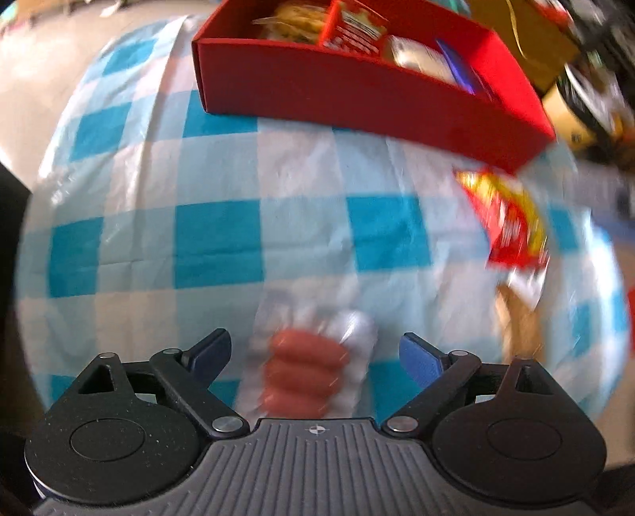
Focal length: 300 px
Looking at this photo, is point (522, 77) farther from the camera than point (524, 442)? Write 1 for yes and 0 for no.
1
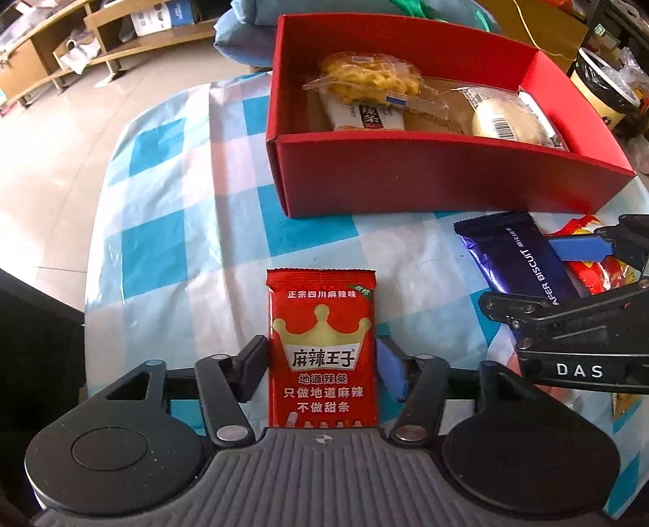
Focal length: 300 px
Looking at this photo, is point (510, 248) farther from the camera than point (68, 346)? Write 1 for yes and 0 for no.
0
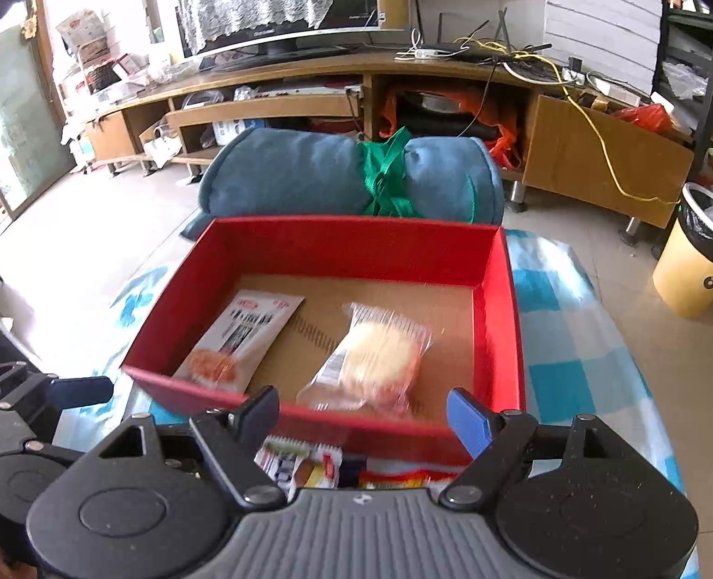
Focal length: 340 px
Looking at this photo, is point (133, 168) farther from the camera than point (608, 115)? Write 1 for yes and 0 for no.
1
